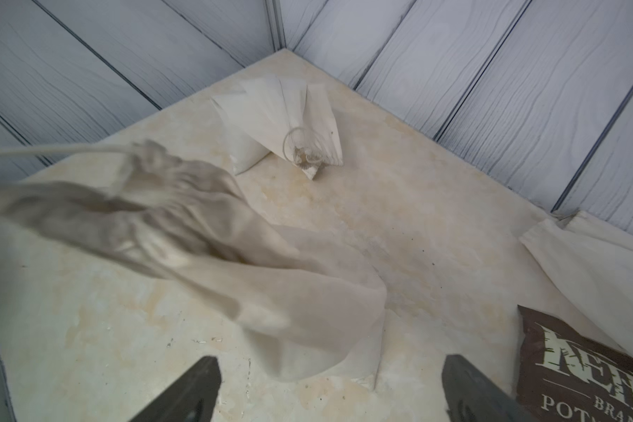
How far does the brown chip packet lie from the point of view of this shot?
24.9 centimetres
Relative to the gripper, is the brown chip packet on the left? Return a boolean.
false
In the wrist-mounted camera's picture, how far above or below the tool's aim does the brown chip packet appear?
down by 16.1 centimetres
